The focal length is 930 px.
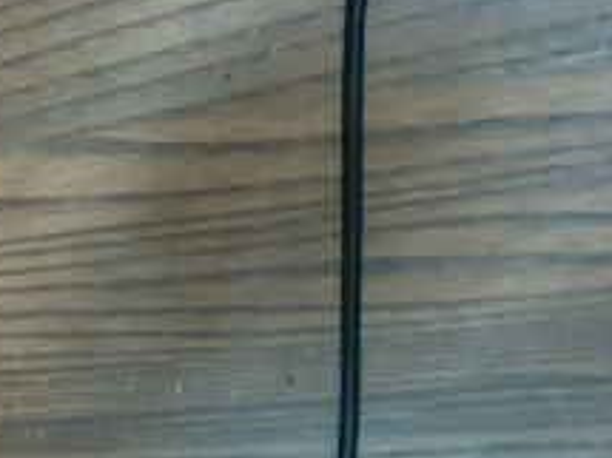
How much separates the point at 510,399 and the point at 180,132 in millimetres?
103

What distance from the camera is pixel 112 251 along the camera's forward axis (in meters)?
0.23

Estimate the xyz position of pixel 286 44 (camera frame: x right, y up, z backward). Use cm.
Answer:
(-0.6, 4.3, -22.0)

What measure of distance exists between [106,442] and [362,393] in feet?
0.23

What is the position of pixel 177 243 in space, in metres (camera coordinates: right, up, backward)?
(-0.033, -0.004, -0.230)

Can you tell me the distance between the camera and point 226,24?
0.22 meters

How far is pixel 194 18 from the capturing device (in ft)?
0.72

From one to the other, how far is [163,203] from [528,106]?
3.44 inches

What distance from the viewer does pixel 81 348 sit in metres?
0.24

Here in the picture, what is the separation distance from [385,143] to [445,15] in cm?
3.1

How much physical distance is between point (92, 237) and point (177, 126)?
1.42 inches

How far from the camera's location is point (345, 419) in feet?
0.77

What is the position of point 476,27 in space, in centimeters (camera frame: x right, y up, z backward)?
(3.7, 4.4, -21.6)

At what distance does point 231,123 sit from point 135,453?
0.300ft

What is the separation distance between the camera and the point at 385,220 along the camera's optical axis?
0.738 ft

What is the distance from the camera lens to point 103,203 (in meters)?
0.23

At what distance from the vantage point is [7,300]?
23.7 centimetres

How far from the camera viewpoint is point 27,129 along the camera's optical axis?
229 millimetres
